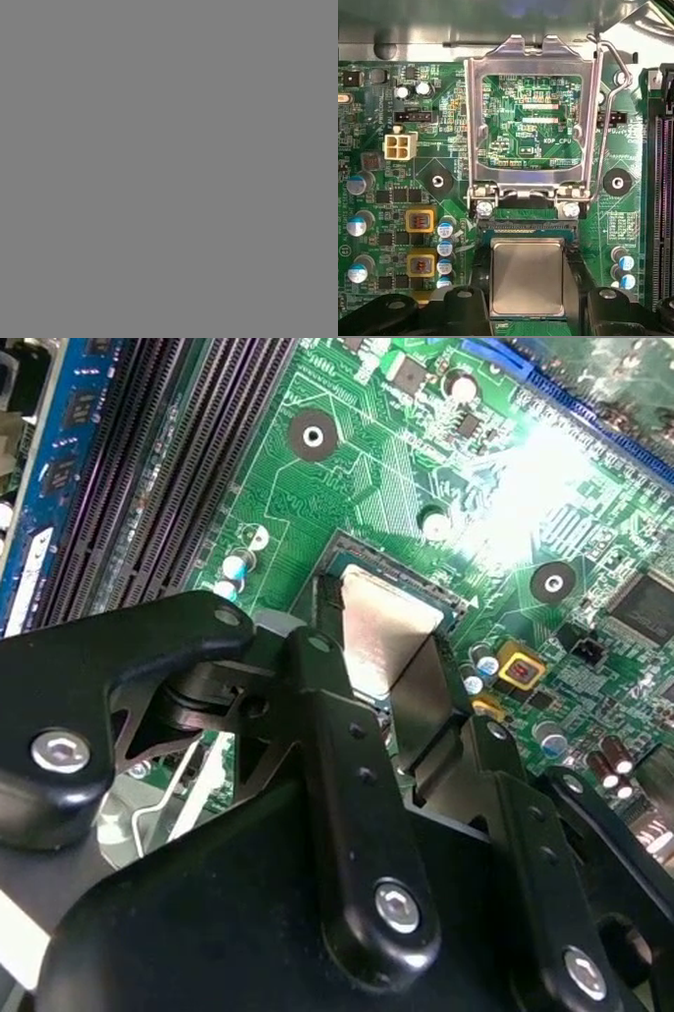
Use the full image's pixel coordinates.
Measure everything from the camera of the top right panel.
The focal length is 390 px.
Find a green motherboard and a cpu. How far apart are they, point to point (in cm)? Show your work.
Green motherboard: pixel (338, 169), depth ≈ 16.1 cm
Cpu: pixel (528, 278), depth ≈ 15.4 cm
Offset across the image ≈ 8.9 cm
Depth offset = 16.1 - 15.4 = 0.7 cm
Straight-line distance = √(offset across the image² + depth offset²) = √(8.9² + 0.7²) = 8.9 cm
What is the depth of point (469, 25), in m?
0.131
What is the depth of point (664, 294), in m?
0.160
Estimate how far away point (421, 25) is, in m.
0.132
